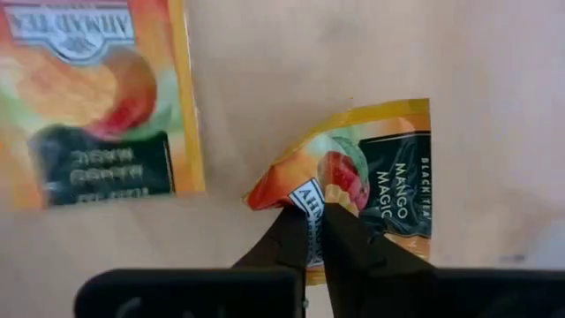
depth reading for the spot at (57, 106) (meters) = 0.101
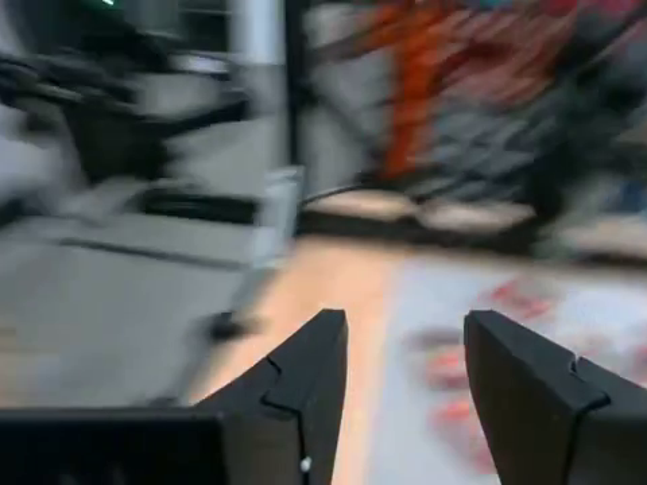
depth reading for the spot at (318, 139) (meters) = 0.617
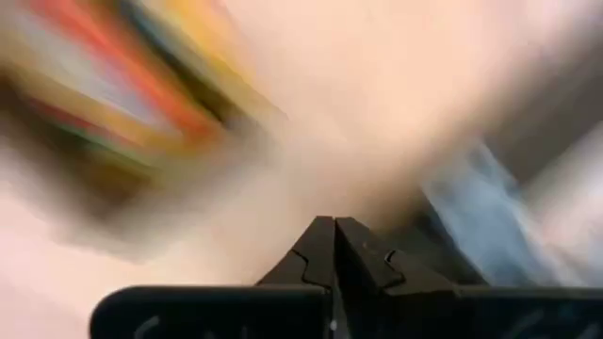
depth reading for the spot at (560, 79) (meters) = 0.204
